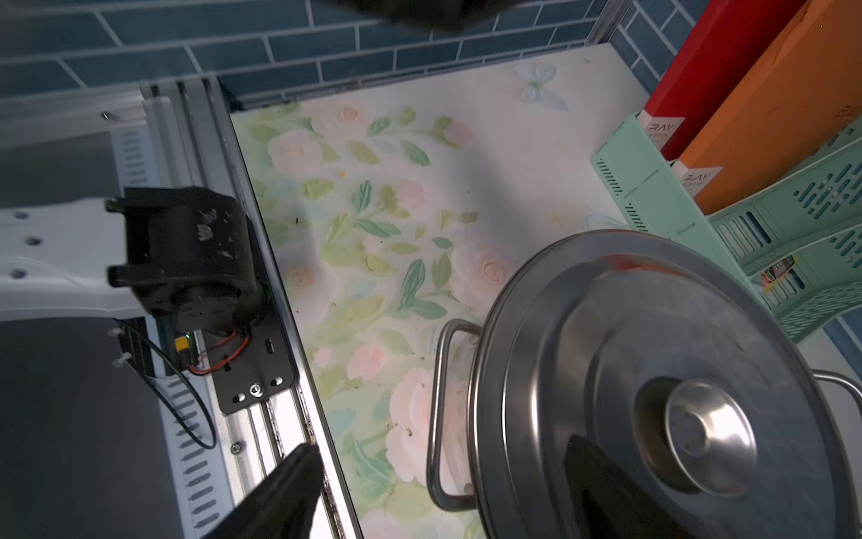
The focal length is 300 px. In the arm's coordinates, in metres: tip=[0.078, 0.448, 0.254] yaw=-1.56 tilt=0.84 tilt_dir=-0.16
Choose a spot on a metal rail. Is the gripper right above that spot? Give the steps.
Metal rail: pixel (261, 421)
Where the gripper would land: (394, 417)
Gap right in the image ≈ -0.132 m
Gap up in the image ≈ -0.004 m
Image right, in the arm's axes = (cos(yaw), sin(yaw)) = (cos(-1.56), sin(-1.56)) = (0.011, -1.000)
Image up, in the arm's axes = (-sin(yaw), cos(yaw)) = (1.000, 0.011)
Move = gap right × image right + gap up × image up = -0.132 × (0.011, -1.000) + (-0.004) × (1.000, 0.011) = (-0.005, 0.132) m
Target = tip + move = (0.078, 0.448) + (-0.005, 0.132) = (0.073, 0.580) m
Distance to move = √((-0.005)² + 0.132²) = 0.132 m
Lined up (within 0.02 m)? 0.132 ≥ 0.02, so no
